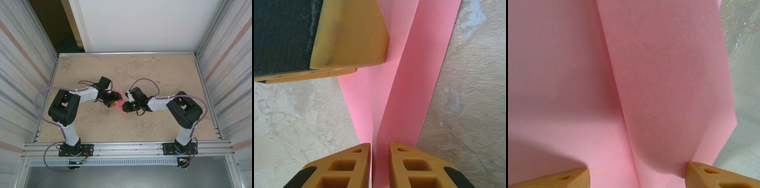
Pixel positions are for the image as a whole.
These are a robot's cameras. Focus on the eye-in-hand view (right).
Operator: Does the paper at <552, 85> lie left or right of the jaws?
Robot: left
